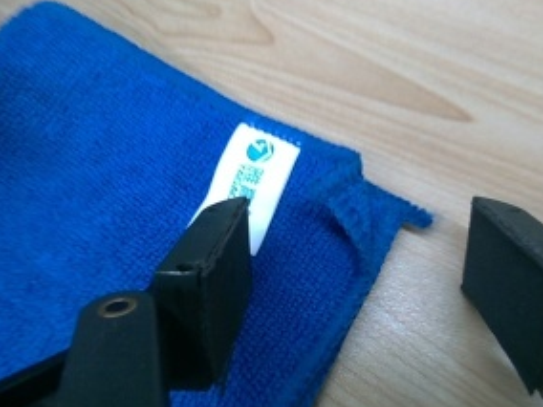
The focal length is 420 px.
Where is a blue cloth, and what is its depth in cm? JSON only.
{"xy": [58, 203], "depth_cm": 10.4}
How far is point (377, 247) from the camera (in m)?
0.10
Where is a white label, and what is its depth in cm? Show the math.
Location: (259, 157)
Endpoints: (215, 173), (278, 202)
Span in the image = √((278 - 215)² + (202 - 173)²) = 69 px
Real span ≈ 1.7 cm
Depth = focal length · real span / span in the image = 420 · 1.7 / 69 = 10.3 cm
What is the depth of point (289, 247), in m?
0.09
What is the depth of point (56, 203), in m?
0.10
